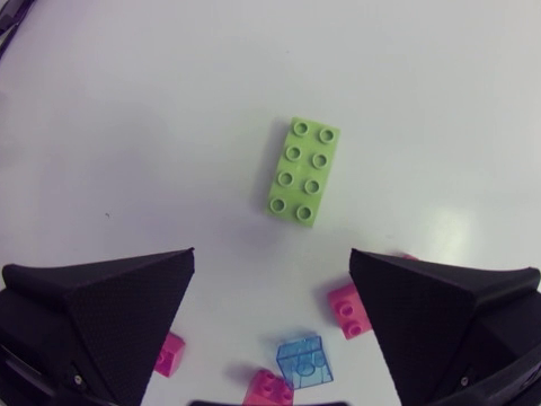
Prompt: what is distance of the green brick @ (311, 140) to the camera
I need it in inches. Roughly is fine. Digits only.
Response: 6

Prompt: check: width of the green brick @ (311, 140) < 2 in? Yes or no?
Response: yes

